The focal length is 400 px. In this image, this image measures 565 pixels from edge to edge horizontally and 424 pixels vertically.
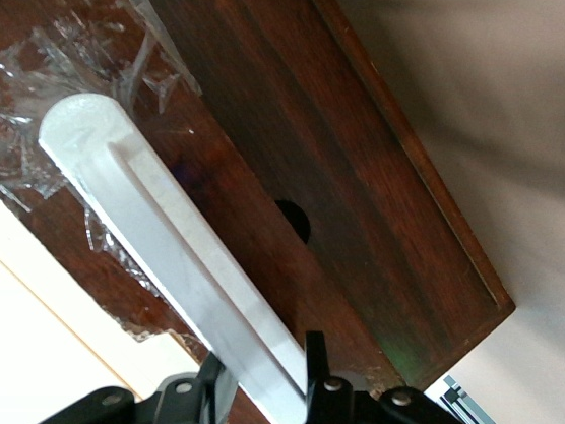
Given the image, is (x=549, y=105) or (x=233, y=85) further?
(x=233, y=85)

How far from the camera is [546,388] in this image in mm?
391

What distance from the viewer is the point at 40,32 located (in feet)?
0.435

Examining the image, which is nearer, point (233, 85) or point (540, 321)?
point (233, 85)

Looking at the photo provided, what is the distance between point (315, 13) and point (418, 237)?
6.78 inches

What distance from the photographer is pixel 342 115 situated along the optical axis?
0.263 meters

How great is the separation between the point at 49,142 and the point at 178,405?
0.279ft

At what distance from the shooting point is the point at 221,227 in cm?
16.1

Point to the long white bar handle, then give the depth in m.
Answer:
(170, 252), 0.125 m

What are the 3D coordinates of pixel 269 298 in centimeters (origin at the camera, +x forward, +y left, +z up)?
(17.2, 0.5, -3.7)

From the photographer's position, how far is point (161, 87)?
146 millimetres

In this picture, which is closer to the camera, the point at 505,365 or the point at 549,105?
the point at 549,105

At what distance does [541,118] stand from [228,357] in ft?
0.570

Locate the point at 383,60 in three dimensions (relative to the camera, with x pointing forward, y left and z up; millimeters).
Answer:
(263, -69, 103)

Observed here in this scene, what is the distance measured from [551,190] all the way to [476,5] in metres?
0.106

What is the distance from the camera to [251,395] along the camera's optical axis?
0.471ft

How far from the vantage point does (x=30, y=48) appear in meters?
0.133

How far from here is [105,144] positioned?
120 millimetres
